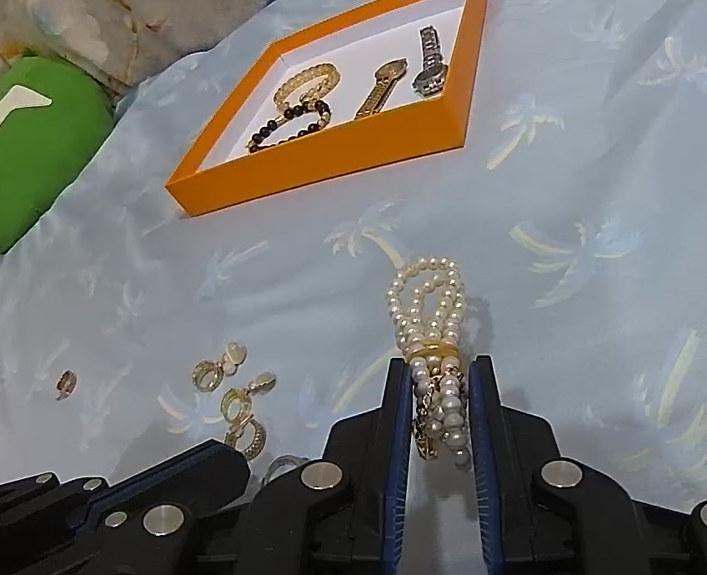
| depth to the green cushion at (14,154) | 24.2 inches |
| nearest to cam (the orange tray at (321,168)|the spot at (69,252)) | the orange tray at (321,168) |
| distance from the orange tray at (321,168) to the spot at (263,373) | 5.0 inches |
| farther object (the spot at (122,285) | the spot at (564,156)) | the spot at (122,285) |
| distance between the spot at (69,252) and the green cushion at (14,154) | 12.0 inches |
| closer to viewer the spot at (691,522) vs the spot at (263,373) | the spot at (691,522) |
| shallower of the spot at (221,196) and the spot at (95,30) | the spot at (221,196) |
